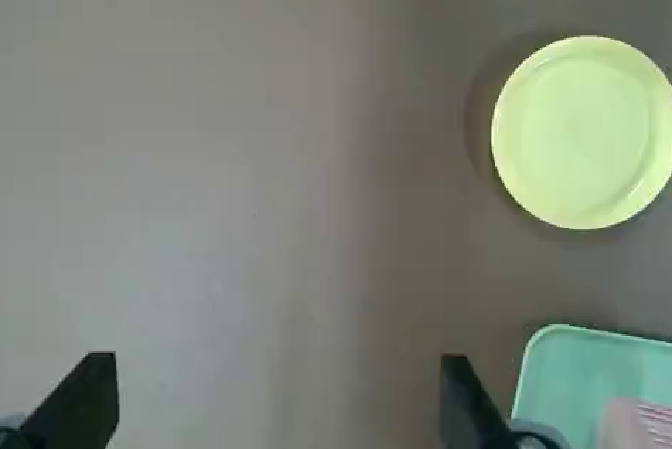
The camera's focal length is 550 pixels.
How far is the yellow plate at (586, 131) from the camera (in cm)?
53.0
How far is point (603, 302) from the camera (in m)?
0.55
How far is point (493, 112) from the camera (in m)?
0.54
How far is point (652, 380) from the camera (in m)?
0.56
